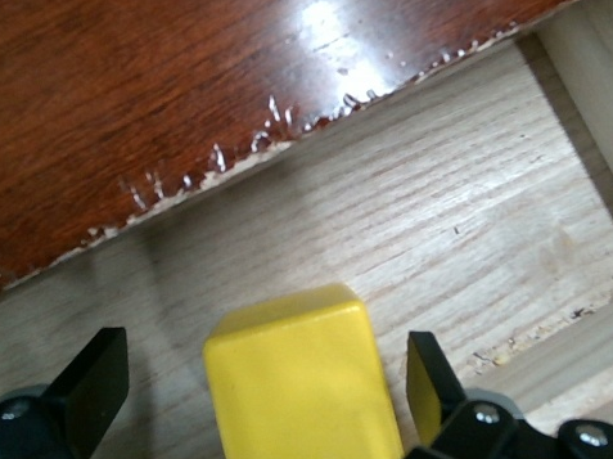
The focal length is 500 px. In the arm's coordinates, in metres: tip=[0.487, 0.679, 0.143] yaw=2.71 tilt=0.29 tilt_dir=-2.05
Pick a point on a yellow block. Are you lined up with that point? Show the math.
Yellow block: pixel (300, 394)
Spot straight below the gripper: (272, 345)
Error right in the picture ≈ 0.009 m
Error up in the picture ≈ -0.010 m
Picture right, in the arm's axes = (cos(yaw), sin(yaw)) = (cos(2.71), sin(2.71)) = (-0.908, 0.418)
Picture up, in the arm's axes = (-sin(yaw), cos(yaw)) = (-0.418, -0.908)
Move = error right × picture right + error up × picture up = 0.009 × (-0.908, 0.418) + (-0.010) × (-0.418, -0.908) = (-0.004, 0.013) m
Goal = tip + move = (0.487, 0.679) + (-0.004, 0.013) = (0.483, 0.692) m
Length of the move = √((-0.004)² + 0.013²) = 0.014 m
Lined up (within 0.02 m)? 0.014 < 0.02, so yes
